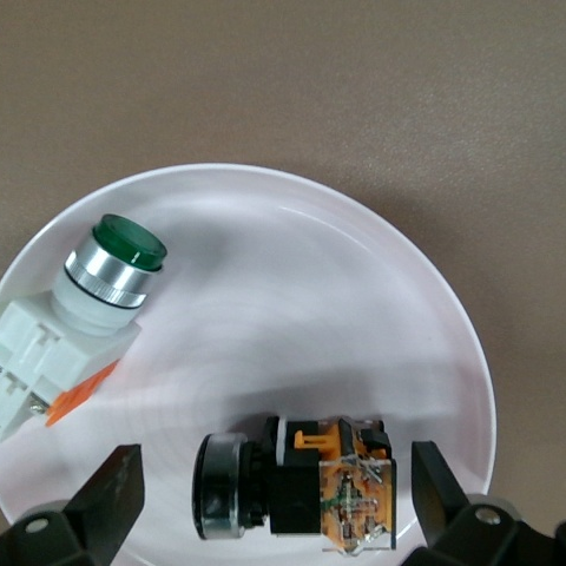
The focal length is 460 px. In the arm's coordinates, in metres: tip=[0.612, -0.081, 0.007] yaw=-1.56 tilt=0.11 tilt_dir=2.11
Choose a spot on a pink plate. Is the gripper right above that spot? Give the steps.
Pink plate: pixel (305, 295)
Spot straight below the gripper: (276, 450)
Gap right in the image ~ 0.011 m
Gap up in the image ~ 0.056 m
Image right, in the arm's axes = (cos(yaw), sin(yaw)) = (cos(-1.56), sin(-1.56)) = (0.011, -1.000)
Image up, in the arm's axes = (-sin(yaw), cos(yaw)) = (1.000, 0.011)
Move = gap right * image right + gap up * image up = 0.011 * (0.011, -1.000) + 0.056 * (1.000, 0.011) = (0.056, -0.010) m
New position = tip + move = (0.612, -0.081) + (0.056, -0.010) = (0.668, -0.091) m
Length of the move = sqrt(0.056**2 + (-0.010)**2) = 0.057 m
Lined up (within 0.02 m)? 0.057 >= 0.02, so no
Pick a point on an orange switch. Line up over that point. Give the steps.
Orange switch: pixel (297, 491)
Spot straight below the gripper: (276, 450)
Gap right in the image ~ 0.009 m
Gap up in the image ~ -0.005 m
Image right, in the arm's axes = (cos(yaw), sin(yaw)) = (cos(-1.56), sin(-1.56)) = (0.011, -1.000)
Image up, in the arm's axes = (-sin(yaw), cos(yaw)) = (1.000, 0.011)
Move = gap right * image right + gap up * image up = 0.009 * (0.011, -1.000) + (-0.005) * (1.000, 0.011) = (-0.005, -0.009) m
New position = tip + move = (0.612, -0.081) + (-0.005, -0.009) = (0.607, -0.090) m
Length of the move = sqrt((-0.005)**2 + (-0.009)**2) = 0.010 m
Lined up before the move (within 0.02 m)? 0.010 < 0.02, so yes
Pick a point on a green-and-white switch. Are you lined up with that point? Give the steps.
Green-and-white switch: pixel (68, 330)
Spot straight below the gripper: (276, 450)
Gap right in the image ~ -0.060 m
Gap up in the image ~ 0.050 m
Image right, in the arm's axes = (cos(yaw), sin(yaw)) = (cos(-1.56), sin(-1.56)) = (0.011, -1.000)
Image up, in the arm's axes = (-sin(yaw), cos(yaw)) = (1.000, 0.011)
Move = gap right * image right + gap up * image up = -0.060 * (0.011, -1.000) + 0.050 * (1.000, 0.011) = (0.049, 0.061) m
New position = tip + move = (0.612, -0.081) + (0.049, 0.061) = (0.661, -0.020) m
Length of the move = sqrt(0.049**2 + 0.061**2) = 0.078 m
Lined up (within 0.02 m)? 0.078 >= 0.02, so no
